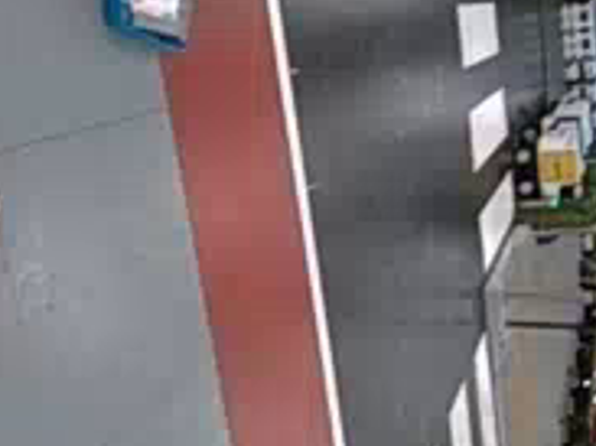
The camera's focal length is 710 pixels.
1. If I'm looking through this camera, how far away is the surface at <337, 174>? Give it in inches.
roughly 137.6 in
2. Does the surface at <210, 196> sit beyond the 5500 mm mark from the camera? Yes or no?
no
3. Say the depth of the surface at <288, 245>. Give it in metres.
roughly 2.941 m
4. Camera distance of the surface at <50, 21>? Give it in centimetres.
roughly 171.0 cm
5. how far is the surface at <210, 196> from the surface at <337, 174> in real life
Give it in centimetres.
roughly 121.0 cm
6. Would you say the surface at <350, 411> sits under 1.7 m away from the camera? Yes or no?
no
